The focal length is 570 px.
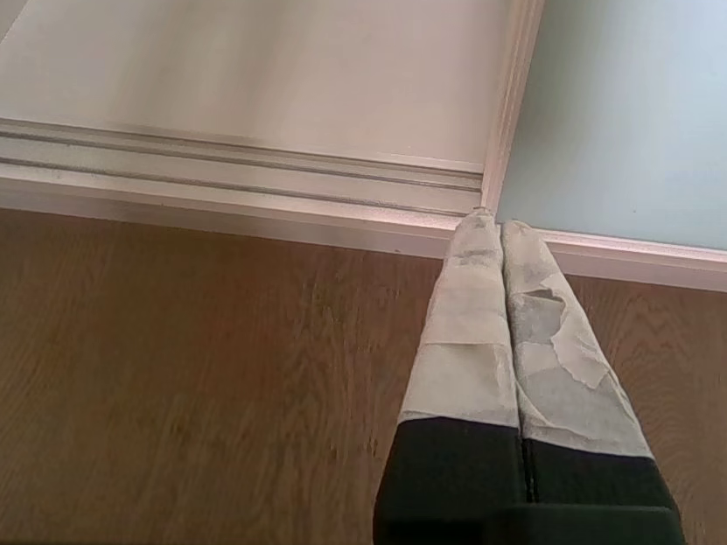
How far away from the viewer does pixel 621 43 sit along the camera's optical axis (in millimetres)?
397

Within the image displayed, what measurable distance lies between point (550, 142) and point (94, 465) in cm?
62.1

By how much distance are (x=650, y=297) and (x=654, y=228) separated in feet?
0.43

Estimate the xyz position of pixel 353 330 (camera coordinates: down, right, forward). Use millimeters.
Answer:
(74, -9, 735)

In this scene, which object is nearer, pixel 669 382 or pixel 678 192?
pixel 678 192

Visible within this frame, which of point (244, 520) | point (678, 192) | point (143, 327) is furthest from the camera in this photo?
point (143, 327)

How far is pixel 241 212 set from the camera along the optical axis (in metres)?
0.76

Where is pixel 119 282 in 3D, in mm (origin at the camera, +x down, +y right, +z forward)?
(14, -316, 790)

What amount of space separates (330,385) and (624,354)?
377mm

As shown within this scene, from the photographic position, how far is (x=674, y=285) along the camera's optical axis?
0.72 m

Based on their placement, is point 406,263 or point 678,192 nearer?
point 678,192

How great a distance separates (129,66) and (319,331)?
0.47m

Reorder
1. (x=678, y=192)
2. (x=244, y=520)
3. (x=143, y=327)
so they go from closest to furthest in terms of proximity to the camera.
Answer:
(x=678, y=192)
(x=244, y=520)
(x=143, y=327)

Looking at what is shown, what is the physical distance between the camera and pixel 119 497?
0.68m

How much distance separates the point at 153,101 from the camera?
819 mm

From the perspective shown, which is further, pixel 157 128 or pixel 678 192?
pixel 157 128

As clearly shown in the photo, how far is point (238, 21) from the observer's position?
0.86 m

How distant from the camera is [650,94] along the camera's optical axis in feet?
1.44

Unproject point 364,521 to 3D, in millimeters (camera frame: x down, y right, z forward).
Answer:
(280, 3, 638)

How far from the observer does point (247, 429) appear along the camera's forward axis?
2.282 feet

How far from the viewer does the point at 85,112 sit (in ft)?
2.69

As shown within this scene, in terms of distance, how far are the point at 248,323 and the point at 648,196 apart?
1.673 ft

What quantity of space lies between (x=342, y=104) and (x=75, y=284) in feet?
1.40
